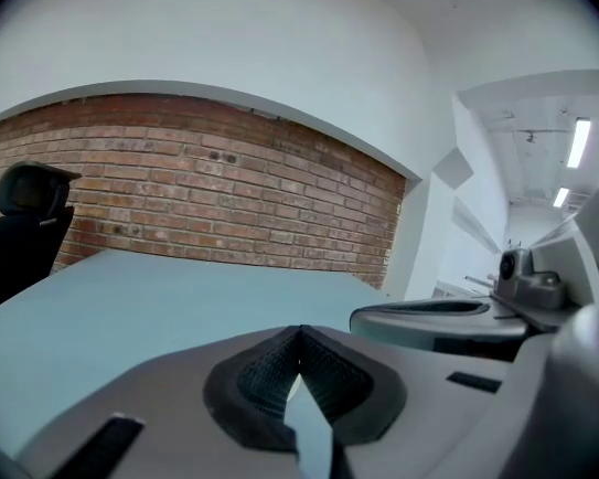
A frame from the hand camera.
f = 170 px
**distance from point 234,208 to point 185,206 (millimeters)? Just the number.**
195

**Which is nearer to the camera, would you say: point 341,325 or point 185,206?**
point 341,325

**Measure the straight-line distance from point 209,323 to point 341,325. (Unit: millimeters) Just the number.**
324

**Give an estimate of the distance between point 444,268 and point 194,203. (Unit: millimeters) Just the number.**
1705

**is point 163,270 nearer to camera compared to point 209,323**
no

